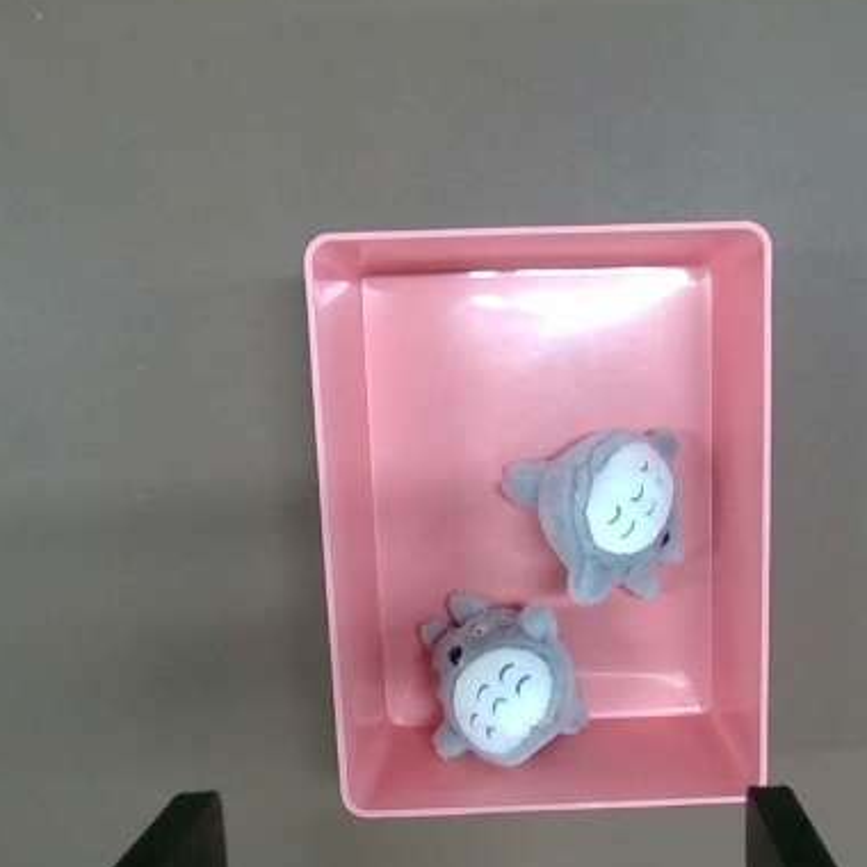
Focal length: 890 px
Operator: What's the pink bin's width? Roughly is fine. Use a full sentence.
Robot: The pink bin is roughly 0.24 m across.
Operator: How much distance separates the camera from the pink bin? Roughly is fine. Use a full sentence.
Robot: The z-distance from the camera to the pink bin is 0.56 m.
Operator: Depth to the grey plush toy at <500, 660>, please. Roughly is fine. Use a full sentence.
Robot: The estimated depth of the grey plush toy at <500, 660> from the camera is 0.52 m.
